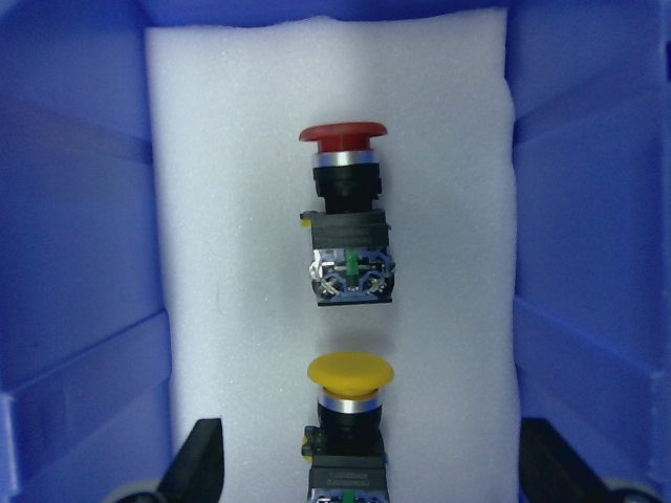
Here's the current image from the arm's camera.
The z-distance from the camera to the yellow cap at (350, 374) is 211 millimetres.
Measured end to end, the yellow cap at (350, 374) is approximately 37 millimetres.
